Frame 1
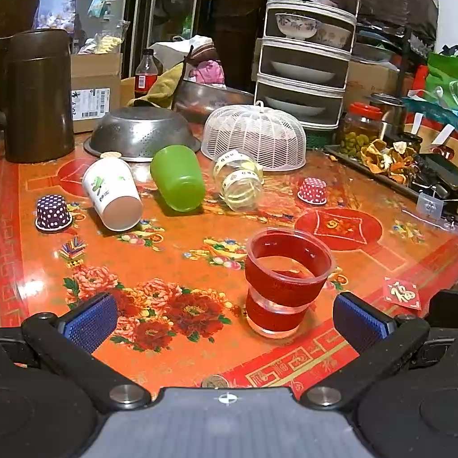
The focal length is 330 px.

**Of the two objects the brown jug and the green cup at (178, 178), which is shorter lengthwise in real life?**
The green cup

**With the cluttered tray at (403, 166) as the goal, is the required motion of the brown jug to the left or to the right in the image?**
Right

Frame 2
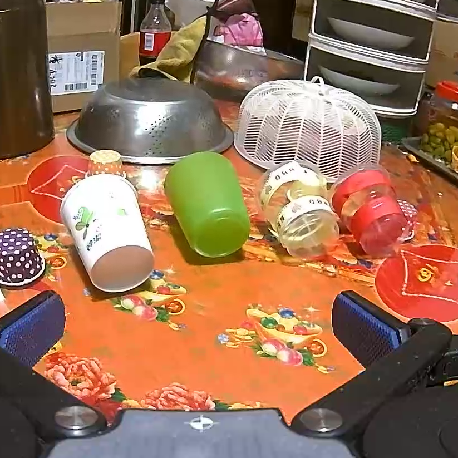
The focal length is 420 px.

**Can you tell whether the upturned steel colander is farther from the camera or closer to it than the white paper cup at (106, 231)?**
Farther

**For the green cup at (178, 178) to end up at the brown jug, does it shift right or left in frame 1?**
Left

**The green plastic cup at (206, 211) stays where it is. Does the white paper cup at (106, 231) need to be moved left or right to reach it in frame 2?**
Right

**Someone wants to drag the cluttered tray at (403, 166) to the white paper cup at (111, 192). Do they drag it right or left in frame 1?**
Left

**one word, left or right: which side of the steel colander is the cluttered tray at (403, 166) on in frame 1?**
Right

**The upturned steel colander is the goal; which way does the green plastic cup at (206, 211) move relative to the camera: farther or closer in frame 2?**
Farther

